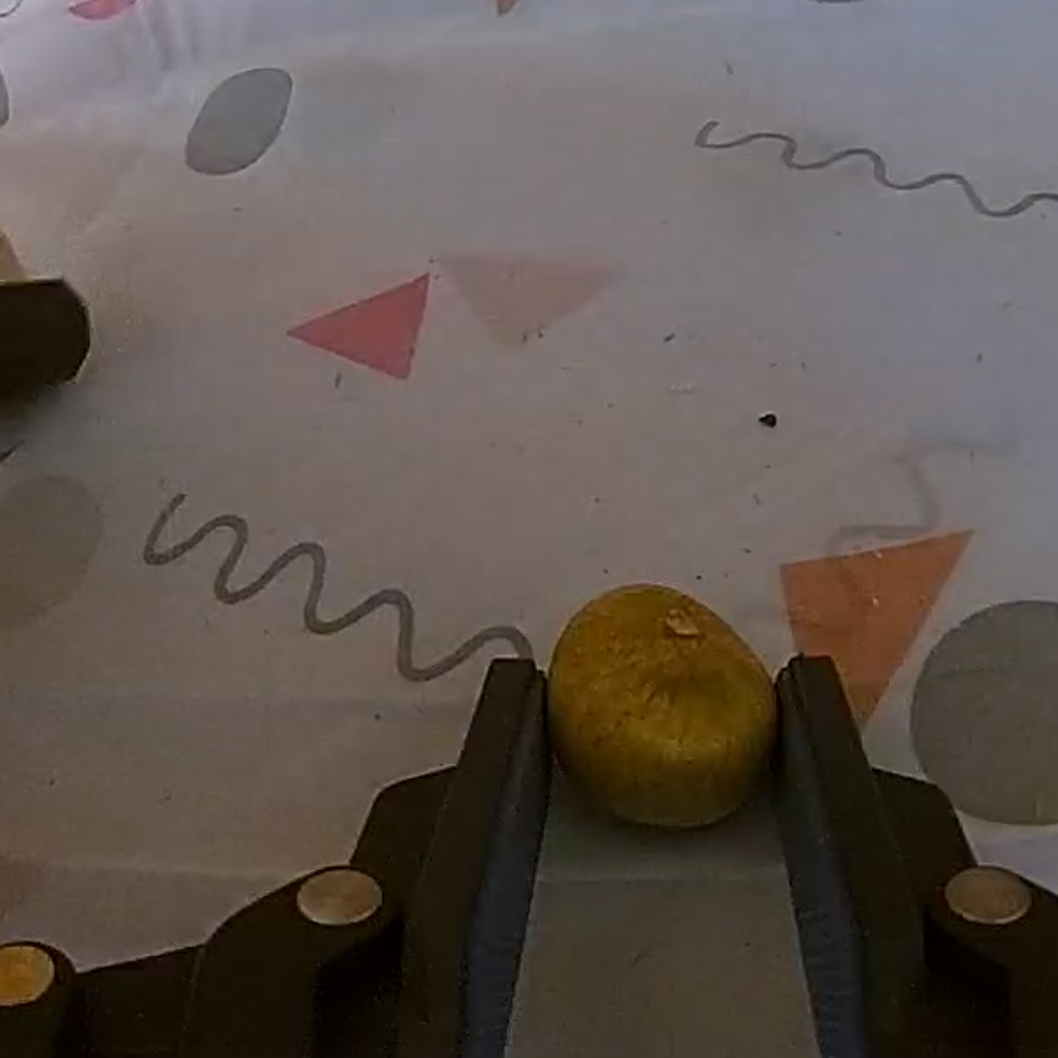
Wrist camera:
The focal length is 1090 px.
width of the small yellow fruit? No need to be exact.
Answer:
26 mm
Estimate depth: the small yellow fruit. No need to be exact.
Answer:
107 mm
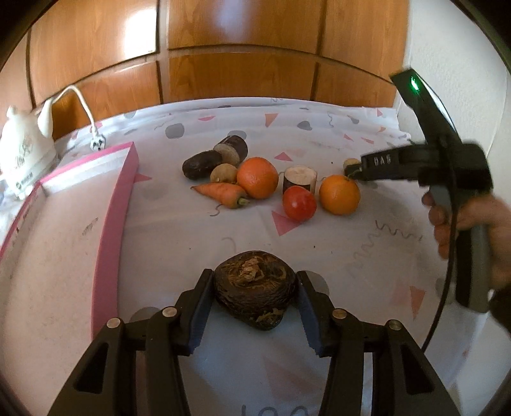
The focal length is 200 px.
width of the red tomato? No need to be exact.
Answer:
29 mm
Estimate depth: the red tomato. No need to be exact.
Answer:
153 mm
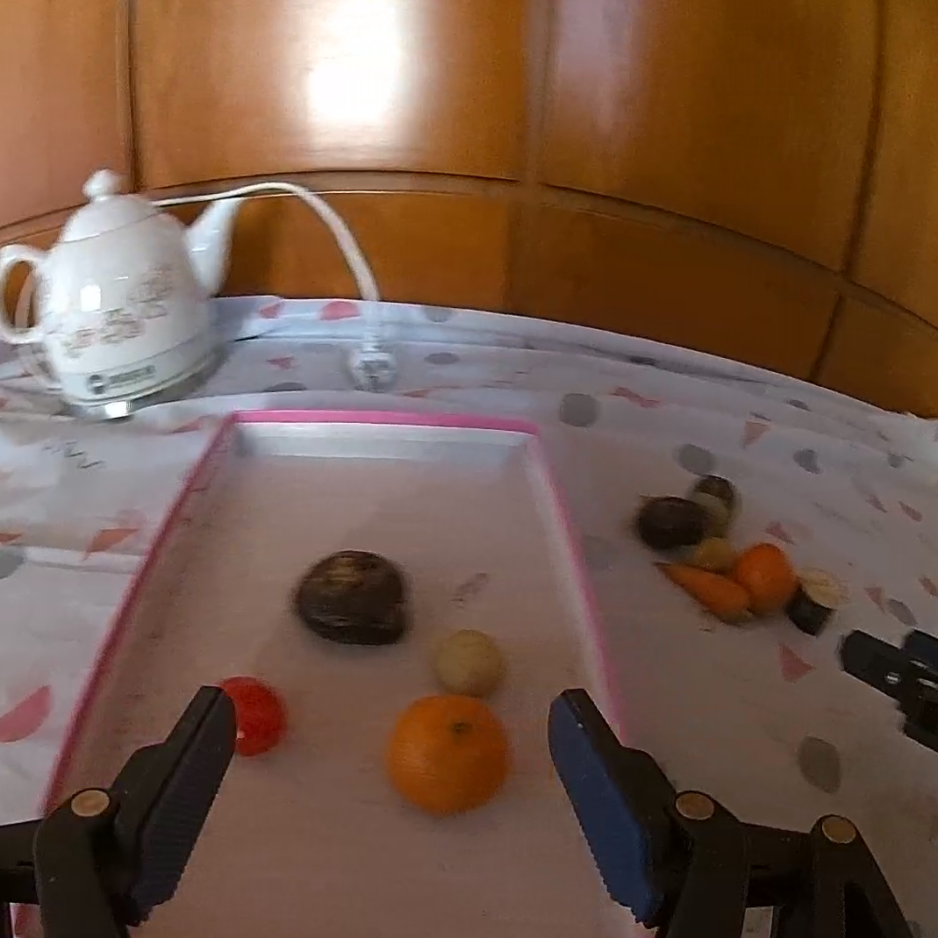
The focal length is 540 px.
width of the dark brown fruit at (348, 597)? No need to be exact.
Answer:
44 mm
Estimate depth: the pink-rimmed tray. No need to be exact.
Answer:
142 mm
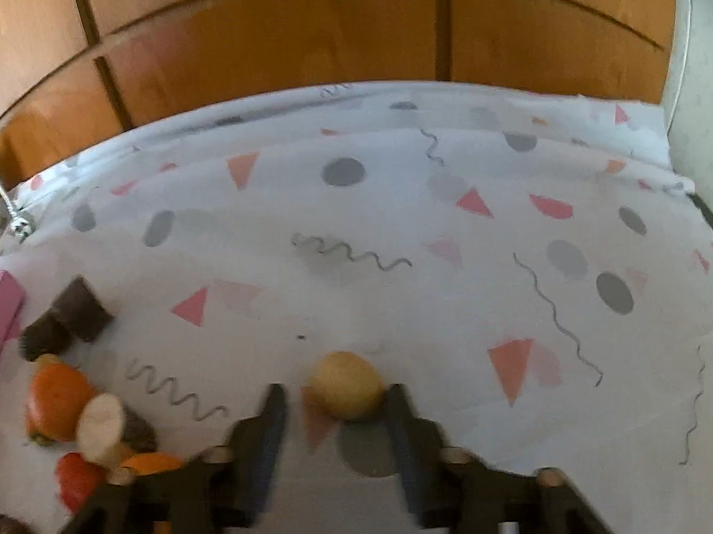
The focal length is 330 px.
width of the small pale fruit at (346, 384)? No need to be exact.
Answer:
27 mm
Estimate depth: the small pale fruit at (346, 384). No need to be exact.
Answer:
115 mm
